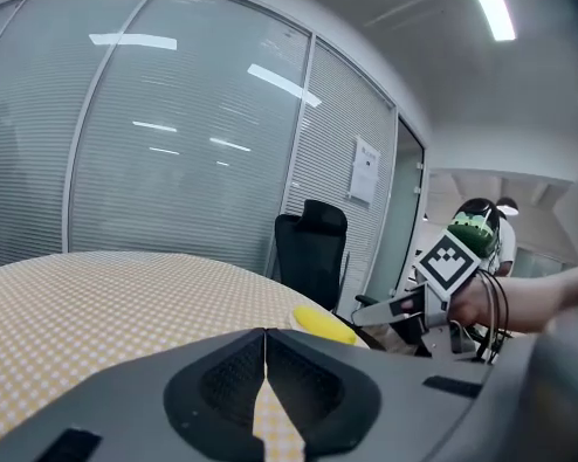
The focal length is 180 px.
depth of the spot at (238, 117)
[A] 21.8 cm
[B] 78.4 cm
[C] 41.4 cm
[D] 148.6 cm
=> [B] 78.4 cm
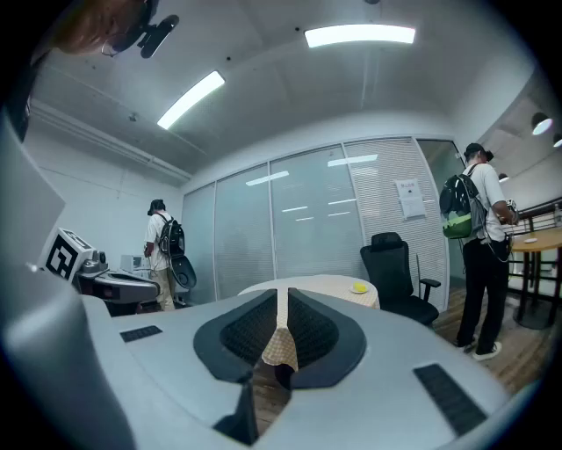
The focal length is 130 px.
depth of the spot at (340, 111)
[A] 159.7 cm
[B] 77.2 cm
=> [A] 159.7 cm
